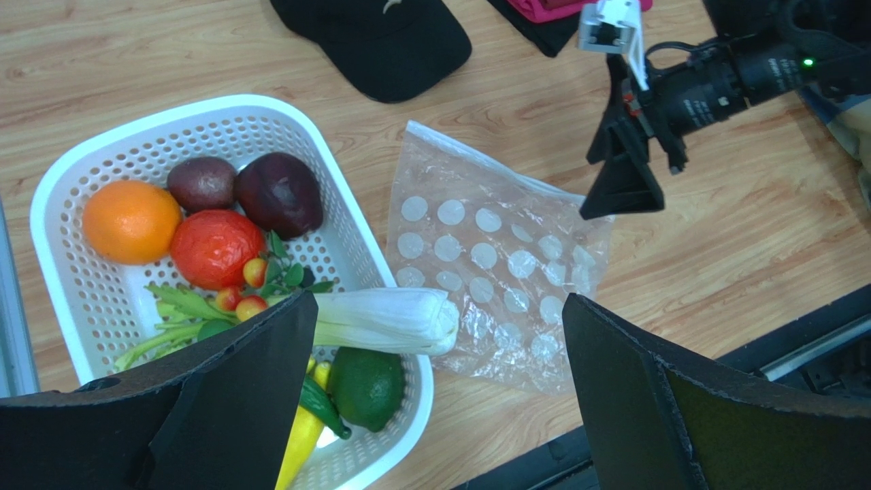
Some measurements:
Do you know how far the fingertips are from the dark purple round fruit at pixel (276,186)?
11.8 in.
